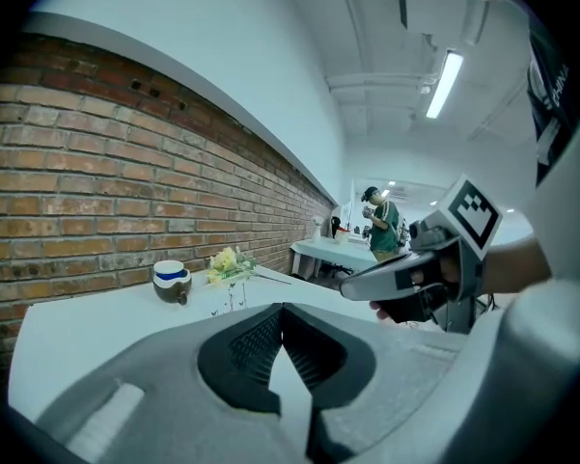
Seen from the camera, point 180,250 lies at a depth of 0.49 metres.
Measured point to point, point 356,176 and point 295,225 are 2.20 metres apart.
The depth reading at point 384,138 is 2.48 metres.
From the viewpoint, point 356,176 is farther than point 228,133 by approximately 2.24 metres.
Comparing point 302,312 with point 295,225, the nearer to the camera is point 302,312.
